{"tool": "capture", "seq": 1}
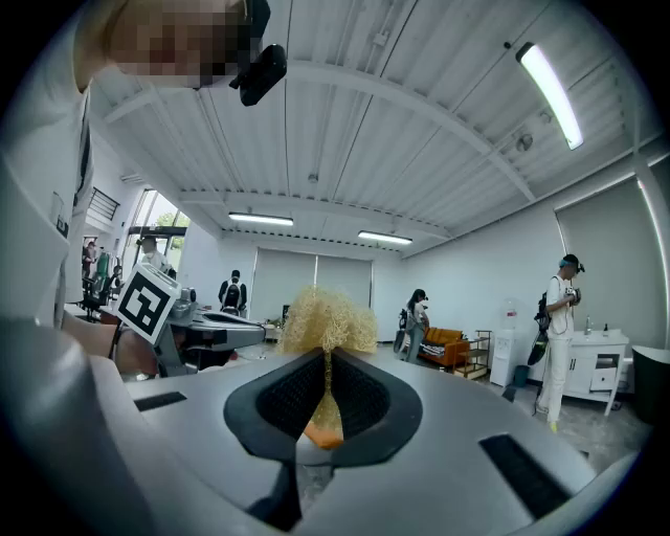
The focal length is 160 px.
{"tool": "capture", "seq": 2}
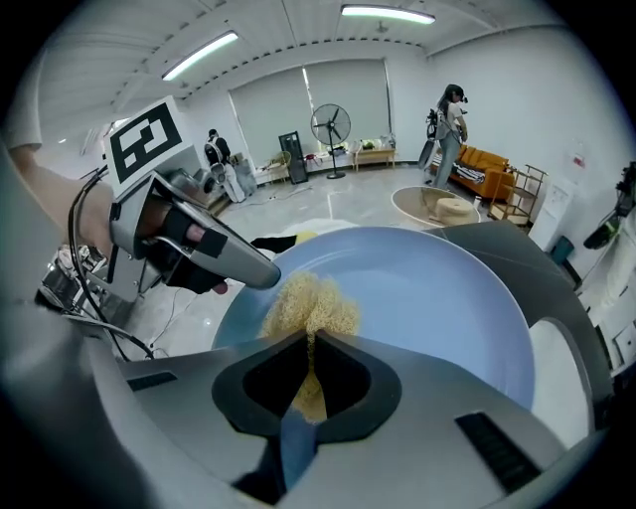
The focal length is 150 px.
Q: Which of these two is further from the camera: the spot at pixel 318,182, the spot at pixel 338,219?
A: The spot at pixel 318,182.
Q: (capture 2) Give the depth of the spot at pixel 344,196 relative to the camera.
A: 2.04 meters.
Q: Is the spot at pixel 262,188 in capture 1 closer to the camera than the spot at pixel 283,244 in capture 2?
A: Nope.
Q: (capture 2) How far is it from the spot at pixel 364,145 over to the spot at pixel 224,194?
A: 3.15 meters.
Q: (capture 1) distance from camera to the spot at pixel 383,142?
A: 1.32 meters.
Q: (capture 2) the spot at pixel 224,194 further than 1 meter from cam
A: Yep.
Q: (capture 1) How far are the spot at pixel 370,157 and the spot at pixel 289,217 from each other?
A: 1.93 meters.
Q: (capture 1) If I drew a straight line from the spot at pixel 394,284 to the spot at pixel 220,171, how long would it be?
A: 4.66 meters.
